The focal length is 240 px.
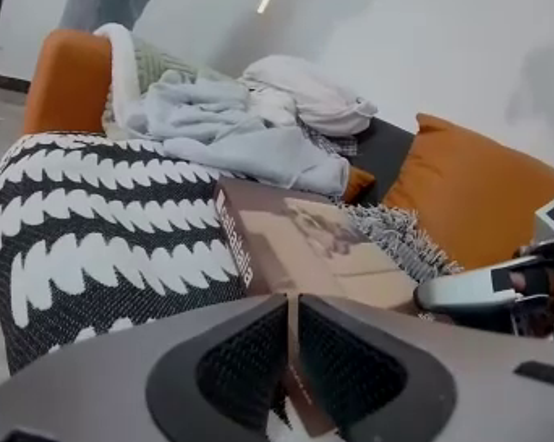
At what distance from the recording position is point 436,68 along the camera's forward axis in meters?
0.52

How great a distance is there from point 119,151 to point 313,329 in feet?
0.83

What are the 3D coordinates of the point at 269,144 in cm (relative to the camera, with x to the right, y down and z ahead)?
(-1.0, -10.1, 31.4)

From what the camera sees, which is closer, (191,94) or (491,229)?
(491,229)

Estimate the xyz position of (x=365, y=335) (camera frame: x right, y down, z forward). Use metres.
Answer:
(0.028, 0.039, 0.076)

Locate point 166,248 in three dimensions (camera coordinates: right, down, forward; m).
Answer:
(-0.086, 0.023, 0.184)

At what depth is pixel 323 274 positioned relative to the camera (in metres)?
0.18

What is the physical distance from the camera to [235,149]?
0.945 feet

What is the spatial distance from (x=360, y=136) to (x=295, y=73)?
0.22m

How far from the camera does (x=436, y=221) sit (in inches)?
12.67

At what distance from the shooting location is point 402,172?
0.41 m

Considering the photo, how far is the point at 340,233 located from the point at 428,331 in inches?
6.67

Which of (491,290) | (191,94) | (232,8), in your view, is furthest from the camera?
(232,8)

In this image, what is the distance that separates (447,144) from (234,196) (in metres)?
0.37

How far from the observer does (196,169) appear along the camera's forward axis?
27.8 centimetres

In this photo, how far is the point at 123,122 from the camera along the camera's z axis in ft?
1.17

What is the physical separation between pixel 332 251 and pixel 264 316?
12.7 centimetres

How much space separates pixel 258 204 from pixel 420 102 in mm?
604

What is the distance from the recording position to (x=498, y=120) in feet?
1.49

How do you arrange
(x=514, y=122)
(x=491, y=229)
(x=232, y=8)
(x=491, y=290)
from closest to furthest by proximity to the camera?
(x=491, y=290), (x=491, y=229), (x=514, y=122), (x=232, y=8)

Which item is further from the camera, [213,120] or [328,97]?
[328,97]

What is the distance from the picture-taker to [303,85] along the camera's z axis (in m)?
0.48

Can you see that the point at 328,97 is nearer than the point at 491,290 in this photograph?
No
